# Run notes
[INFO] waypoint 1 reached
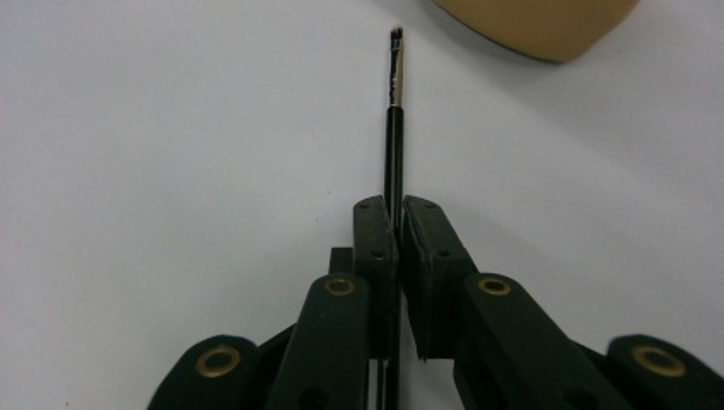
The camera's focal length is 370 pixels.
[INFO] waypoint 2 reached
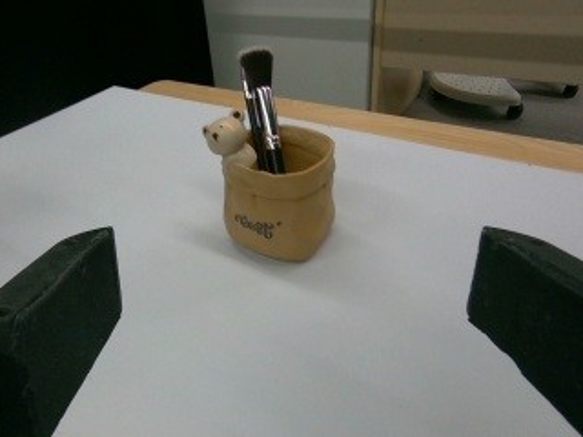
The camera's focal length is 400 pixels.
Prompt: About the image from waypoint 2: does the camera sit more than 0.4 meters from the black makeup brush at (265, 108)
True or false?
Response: False

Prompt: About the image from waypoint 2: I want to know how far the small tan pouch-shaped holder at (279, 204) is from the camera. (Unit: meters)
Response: 0.258 meters

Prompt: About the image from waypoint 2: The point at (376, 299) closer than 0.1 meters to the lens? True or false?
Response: False

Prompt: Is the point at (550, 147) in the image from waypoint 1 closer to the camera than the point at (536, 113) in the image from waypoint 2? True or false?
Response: True

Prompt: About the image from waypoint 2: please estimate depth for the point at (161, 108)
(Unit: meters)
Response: 0.547 meters

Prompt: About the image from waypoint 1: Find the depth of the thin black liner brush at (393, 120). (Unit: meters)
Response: 0.126 meters

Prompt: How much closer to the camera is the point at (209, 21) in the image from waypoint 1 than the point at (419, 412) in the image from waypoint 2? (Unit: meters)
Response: 0.057 meters

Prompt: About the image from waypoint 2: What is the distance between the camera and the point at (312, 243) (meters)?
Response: 0.282 meters

